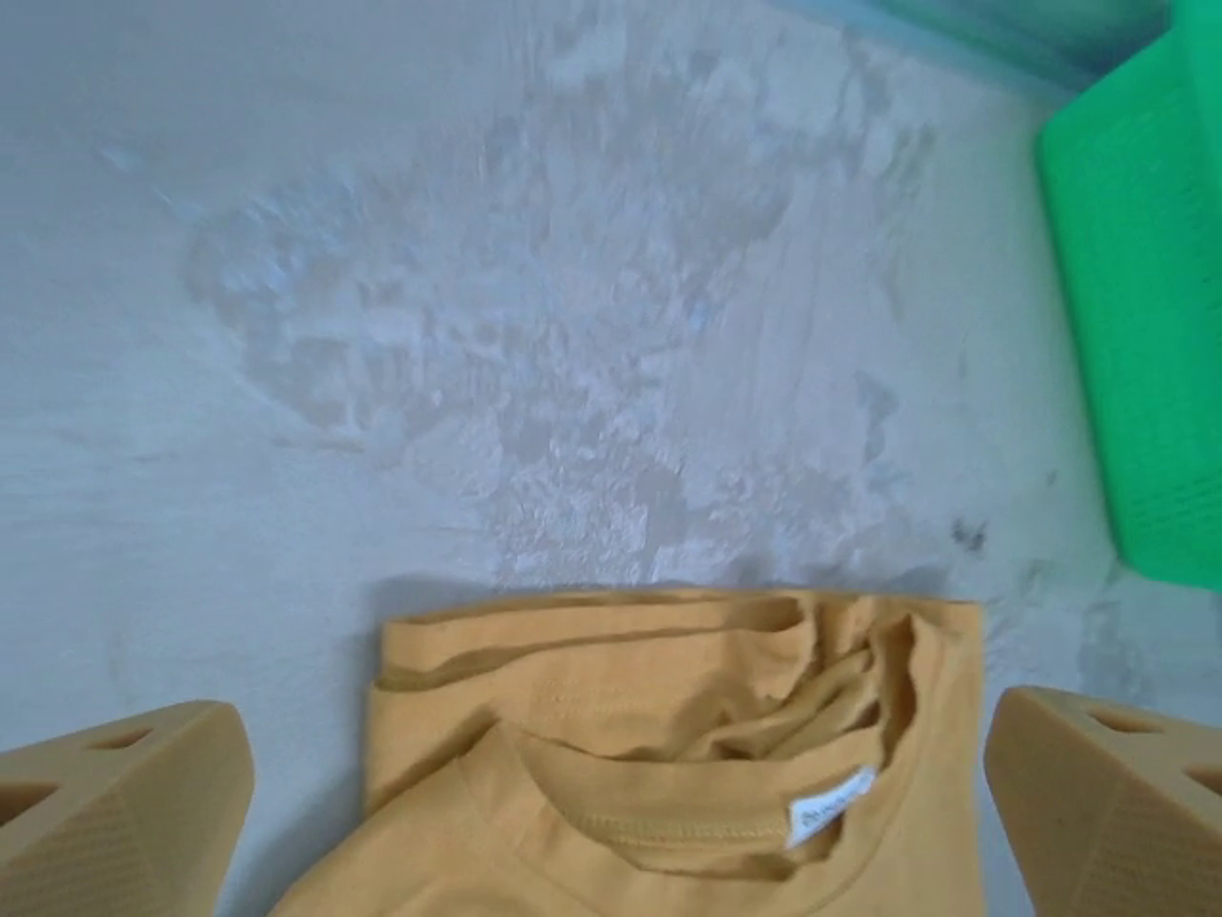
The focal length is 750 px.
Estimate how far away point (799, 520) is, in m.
0.309
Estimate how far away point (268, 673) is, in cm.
19.0
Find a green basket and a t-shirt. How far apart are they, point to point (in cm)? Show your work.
Green basket: pixel (1137, 287), depth ~ 43.0 cm
T-shirt: pixel (669, 803), depth ~ 22.7 cm
Offset across the image ~ 35.6 cm
Depth offset = 43.0 - 22.7 = 20.3 cm
Straight-line distance = sqrt(offset across the image**2 + depth offset**2) = sqrt(35.6**2 + 20.3**2) = 41.0 cm
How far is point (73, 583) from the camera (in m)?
0.170
